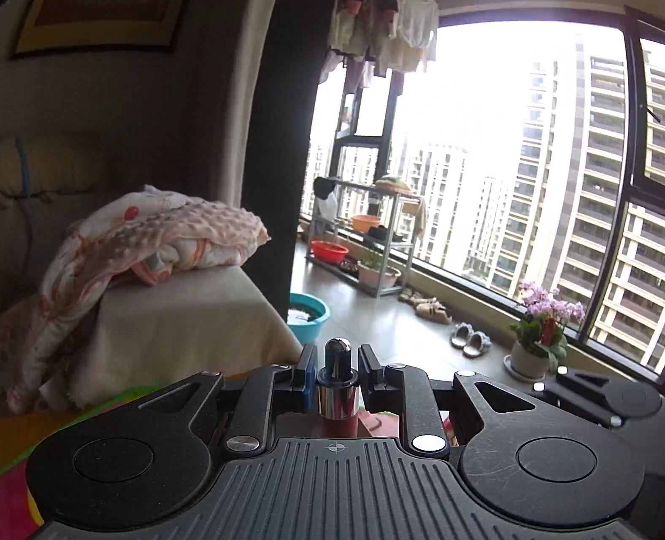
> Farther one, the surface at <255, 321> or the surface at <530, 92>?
The surface at <530, 92> is deeper.
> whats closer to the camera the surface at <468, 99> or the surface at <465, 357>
Looks like the surface at <465, 357>.
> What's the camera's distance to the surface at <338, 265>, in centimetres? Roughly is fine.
268 cm, roughly.
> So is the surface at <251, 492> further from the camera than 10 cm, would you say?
no
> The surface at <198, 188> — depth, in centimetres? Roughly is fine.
I'd estimate 75 cm.
